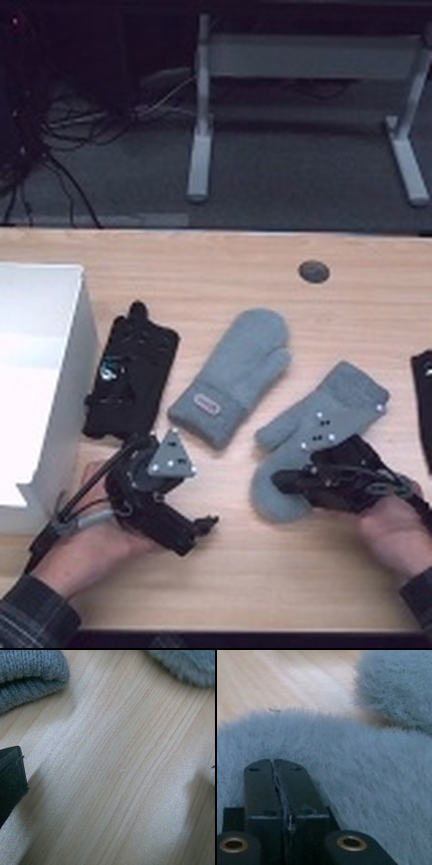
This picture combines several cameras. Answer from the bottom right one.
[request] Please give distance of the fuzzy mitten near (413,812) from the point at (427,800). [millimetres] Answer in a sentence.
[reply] Taking depth into account, the fuzzy mitten near (413,812) and the point at (427,800) are 5 mm apart.
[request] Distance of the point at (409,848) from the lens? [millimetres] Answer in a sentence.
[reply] The distance between the lens and the point at (409,848) is 97 mm.
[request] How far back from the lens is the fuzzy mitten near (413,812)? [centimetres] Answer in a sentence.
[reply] Relative to the camera, the fuzzy mitten near (413,812) sits at a depth of 10.2 cm.
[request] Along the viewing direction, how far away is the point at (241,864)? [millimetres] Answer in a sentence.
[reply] The point at (241,864) has a depth from the camera of 62 mm.
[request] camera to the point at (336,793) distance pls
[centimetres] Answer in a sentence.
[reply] The estimated depth of the point at (336,793) from the camera is 10.3 cm.
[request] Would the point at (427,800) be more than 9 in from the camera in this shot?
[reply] no
